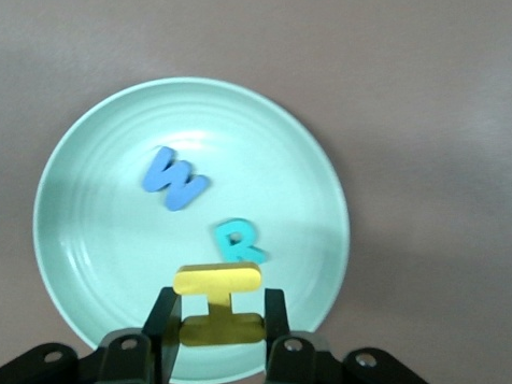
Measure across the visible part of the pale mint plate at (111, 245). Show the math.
True size ≈ 19.7 cm
Edge pixels: (33, 220), (343, 196)
Apparent size = √((343 - 33)² + (220 - 196)²) = 311 px
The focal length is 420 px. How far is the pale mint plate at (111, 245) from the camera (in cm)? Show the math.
Distance = focal length · true size / apparent size = 420 · 19.7 / 311 = 26.6 cm
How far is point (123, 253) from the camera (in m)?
0.287
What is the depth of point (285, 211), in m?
0.277
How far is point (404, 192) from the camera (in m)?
0.279
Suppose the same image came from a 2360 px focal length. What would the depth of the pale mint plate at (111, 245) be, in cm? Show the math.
Distance = focal length · true size / apparent size = 2360 · 19.7 / 311 = 149.5 cm
